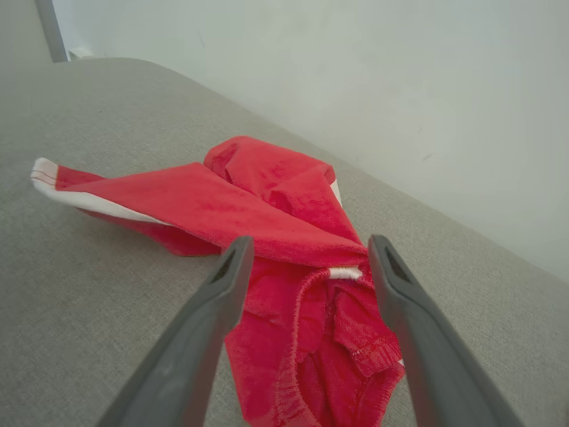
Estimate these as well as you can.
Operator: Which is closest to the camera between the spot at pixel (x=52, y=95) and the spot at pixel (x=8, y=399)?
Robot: It looks like the spot at pixel (x=8, y=399) is nearer.
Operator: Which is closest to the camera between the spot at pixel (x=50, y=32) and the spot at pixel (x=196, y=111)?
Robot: It looks like the spot at pixel (x=196, y=111) is nearer.
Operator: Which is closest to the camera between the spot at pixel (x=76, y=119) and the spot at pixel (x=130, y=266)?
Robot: It looks like the spot at pixel (x=130, y=266) is nearer.
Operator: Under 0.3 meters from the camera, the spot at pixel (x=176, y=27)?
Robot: No
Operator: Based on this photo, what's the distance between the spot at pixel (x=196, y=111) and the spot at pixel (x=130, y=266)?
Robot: Looks like 0.251 meters.
